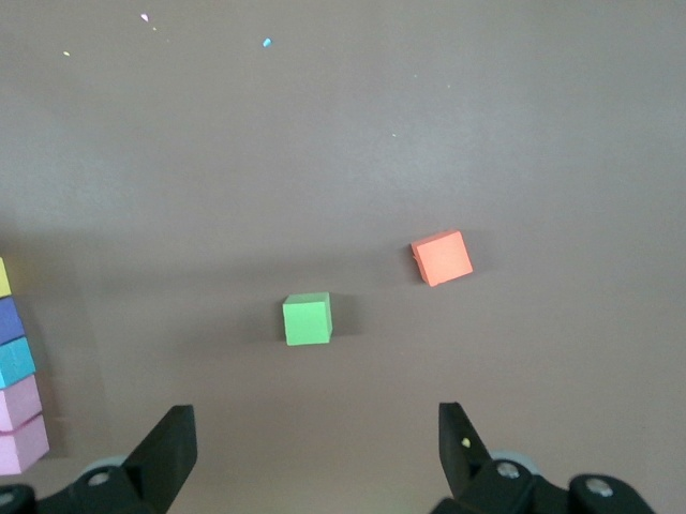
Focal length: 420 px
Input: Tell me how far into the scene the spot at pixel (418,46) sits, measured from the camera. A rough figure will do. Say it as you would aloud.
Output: twenty-three inches
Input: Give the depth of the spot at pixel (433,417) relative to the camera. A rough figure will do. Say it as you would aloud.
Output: twenty-six inches
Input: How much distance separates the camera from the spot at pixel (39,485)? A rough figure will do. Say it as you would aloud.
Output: twenty-seven inches
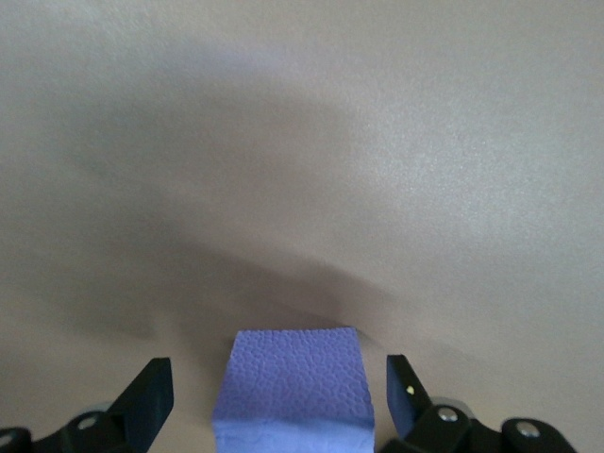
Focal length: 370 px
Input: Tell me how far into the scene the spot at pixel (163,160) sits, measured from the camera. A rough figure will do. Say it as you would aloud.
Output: six inches
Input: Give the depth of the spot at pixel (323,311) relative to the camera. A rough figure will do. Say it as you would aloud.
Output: seven inches
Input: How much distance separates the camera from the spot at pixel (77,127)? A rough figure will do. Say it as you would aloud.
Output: six inches
